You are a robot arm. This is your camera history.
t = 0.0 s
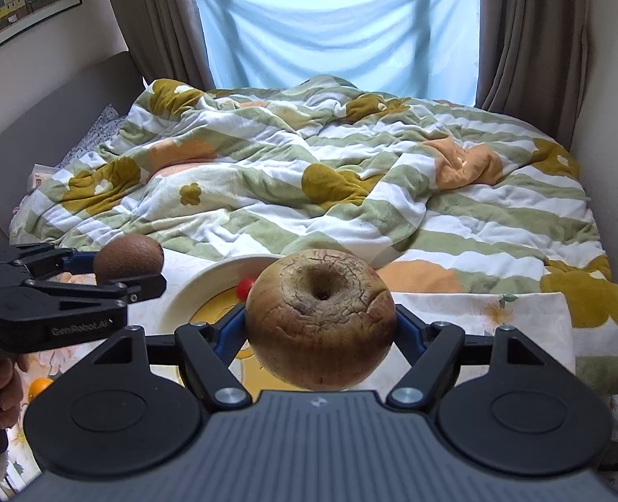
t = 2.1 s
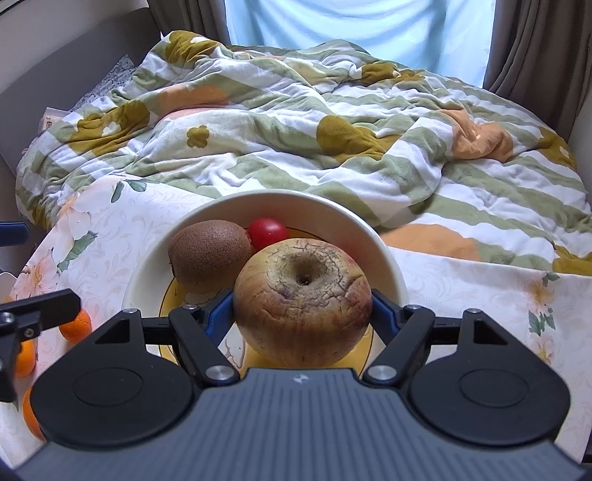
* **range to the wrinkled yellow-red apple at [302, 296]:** 10.6 cm
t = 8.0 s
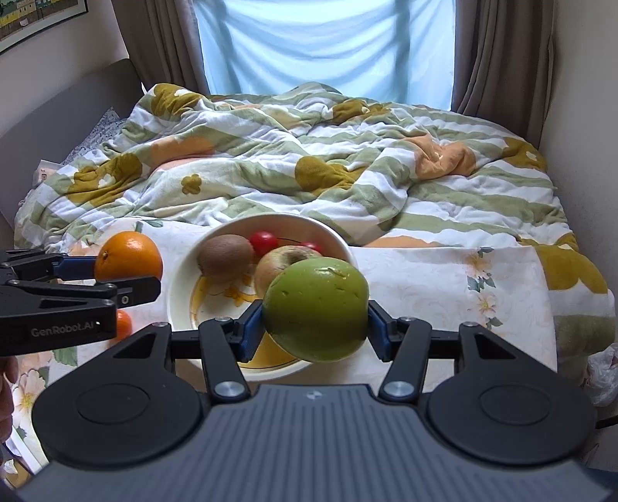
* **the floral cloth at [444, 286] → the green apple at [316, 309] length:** 22.9 cm
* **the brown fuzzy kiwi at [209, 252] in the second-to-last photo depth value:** 18.3 cm
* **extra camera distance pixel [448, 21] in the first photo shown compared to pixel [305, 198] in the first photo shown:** 19.7 cm
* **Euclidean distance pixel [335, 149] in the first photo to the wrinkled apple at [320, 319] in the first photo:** 78.5 cm
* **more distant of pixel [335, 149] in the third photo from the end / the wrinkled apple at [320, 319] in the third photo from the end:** pixel [335, 149] in the third photo from the end
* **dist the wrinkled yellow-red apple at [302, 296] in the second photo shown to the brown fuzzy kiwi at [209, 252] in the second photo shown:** 10.0 cm
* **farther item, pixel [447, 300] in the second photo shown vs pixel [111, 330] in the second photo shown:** pixel [447, 300] in the second photo shown
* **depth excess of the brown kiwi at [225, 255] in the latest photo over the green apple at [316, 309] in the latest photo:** 18.1 cm
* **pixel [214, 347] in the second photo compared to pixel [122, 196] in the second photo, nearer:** pixel [214, 347] in the second photo
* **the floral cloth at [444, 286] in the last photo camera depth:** 28.7 cm
